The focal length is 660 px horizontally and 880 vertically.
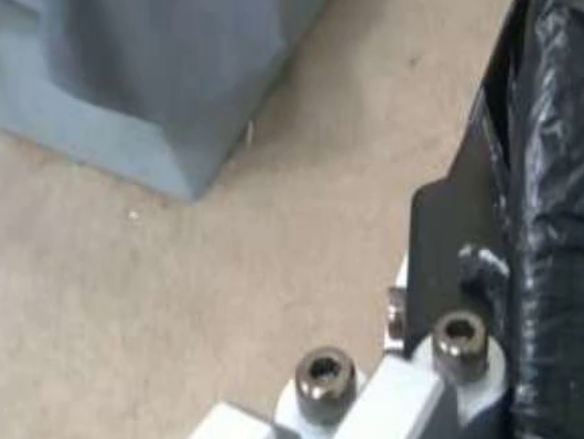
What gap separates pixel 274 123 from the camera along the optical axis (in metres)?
0.70

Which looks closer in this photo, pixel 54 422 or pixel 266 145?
pixel 54 422

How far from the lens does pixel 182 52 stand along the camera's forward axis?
52.3 centimetres

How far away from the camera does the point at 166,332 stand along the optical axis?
60.8cm

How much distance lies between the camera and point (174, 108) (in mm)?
551

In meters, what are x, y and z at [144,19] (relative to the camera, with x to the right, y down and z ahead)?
(-0.102, -0.109, 0.504)

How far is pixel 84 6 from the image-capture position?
1.608ft

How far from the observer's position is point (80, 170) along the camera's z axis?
0.74 metres

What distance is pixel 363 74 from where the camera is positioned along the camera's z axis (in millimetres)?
700

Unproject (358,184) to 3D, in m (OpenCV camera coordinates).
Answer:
(0.065, -0.025, 0.626)

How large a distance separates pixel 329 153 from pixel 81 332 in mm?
253

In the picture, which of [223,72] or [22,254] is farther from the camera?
[22,254]

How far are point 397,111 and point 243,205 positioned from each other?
0.17 metres

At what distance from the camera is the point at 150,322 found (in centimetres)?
61.8

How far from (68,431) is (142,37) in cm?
25.0

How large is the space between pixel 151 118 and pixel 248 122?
0.17 metres

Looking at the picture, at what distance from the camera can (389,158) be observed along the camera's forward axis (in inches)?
24.82

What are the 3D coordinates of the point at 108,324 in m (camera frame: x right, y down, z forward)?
(-0.156, 0.069, 0.630)

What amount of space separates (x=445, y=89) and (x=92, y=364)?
1.234 feet

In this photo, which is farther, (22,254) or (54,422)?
(22,254)

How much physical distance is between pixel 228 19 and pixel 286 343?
201mm
